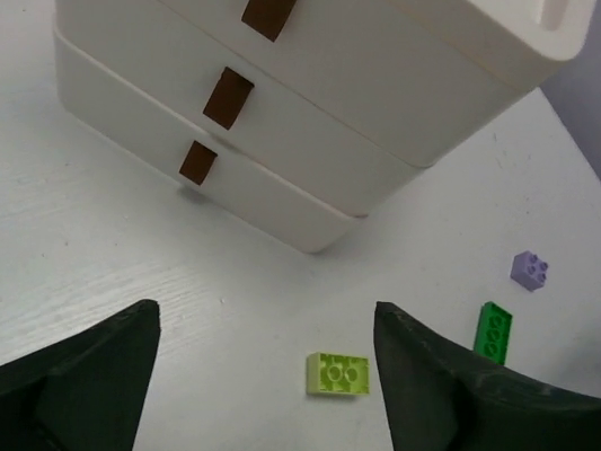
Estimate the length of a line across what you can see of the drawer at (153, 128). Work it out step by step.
True span ≈ 25.0 cm
Opposite edges: (57, 68), (331, 241)
Apparent span = √((331 − 57)² + (241 − 68)²) = 324 px
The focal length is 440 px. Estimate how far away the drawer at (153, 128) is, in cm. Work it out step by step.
Distance = focal length × true span / apparent span = 440 × 25.0 / 324 = 34.0 cm
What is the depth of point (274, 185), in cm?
33.7
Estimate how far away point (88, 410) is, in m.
0.098
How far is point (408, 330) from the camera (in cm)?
11.2
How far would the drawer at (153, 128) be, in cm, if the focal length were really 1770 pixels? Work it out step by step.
Distance = focal length × true span / apparent span = 1770 × 25.0 / 324 = 136.6 cm
